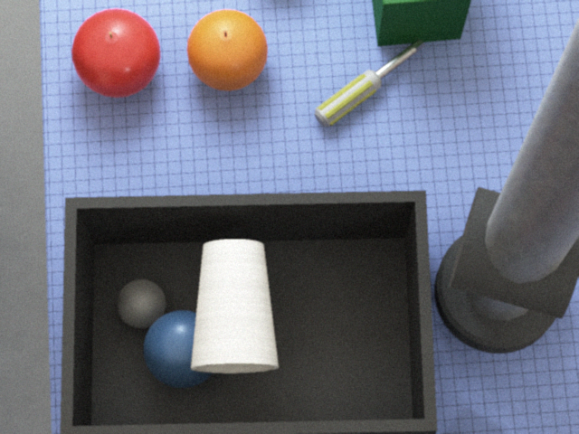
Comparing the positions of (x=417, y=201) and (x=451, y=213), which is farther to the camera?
(x=451, y=213)

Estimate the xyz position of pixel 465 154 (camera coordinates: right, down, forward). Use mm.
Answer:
(162, -58, 1399)

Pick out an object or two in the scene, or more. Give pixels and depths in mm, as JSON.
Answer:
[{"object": "ball", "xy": [141, 303], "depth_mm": 1315}, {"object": "screwdriver", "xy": [360, 89], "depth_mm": 1393}]

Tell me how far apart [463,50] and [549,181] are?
47.7 centimetres

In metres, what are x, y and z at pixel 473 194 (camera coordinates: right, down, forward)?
(0.168, -0.020, 1.388)

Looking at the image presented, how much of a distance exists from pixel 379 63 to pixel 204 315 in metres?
0.323

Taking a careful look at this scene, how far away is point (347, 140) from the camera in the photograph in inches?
55.22

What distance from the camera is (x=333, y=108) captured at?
1.389m

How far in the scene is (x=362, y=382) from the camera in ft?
4.390

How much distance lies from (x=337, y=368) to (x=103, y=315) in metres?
0.214

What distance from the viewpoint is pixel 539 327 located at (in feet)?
4.326

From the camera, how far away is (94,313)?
1.356 m

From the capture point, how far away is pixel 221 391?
1336 mm

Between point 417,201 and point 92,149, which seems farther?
point 92,149

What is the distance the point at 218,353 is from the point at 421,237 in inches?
7.55

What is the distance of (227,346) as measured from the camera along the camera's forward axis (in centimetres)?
123.0

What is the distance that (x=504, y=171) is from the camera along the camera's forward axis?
139.4 centimetres
